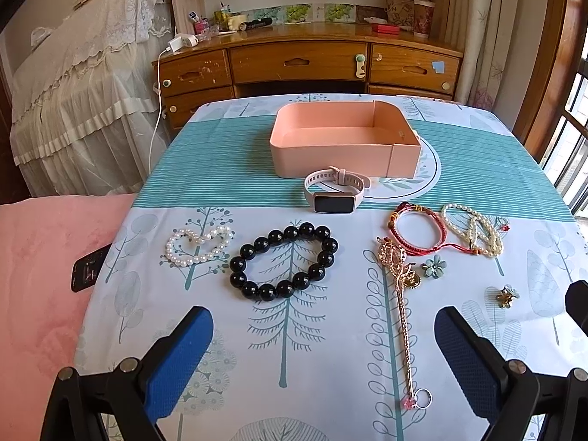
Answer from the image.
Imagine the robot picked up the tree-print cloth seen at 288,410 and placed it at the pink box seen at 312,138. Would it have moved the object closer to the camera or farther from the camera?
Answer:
Farther.
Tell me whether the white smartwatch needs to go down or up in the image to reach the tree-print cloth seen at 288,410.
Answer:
Down.
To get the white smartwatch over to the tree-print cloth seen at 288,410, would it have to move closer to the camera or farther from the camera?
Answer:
Closer.
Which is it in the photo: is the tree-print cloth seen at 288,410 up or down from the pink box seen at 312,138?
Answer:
Down.
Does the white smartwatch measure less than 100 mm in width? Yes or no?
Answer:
Yes.
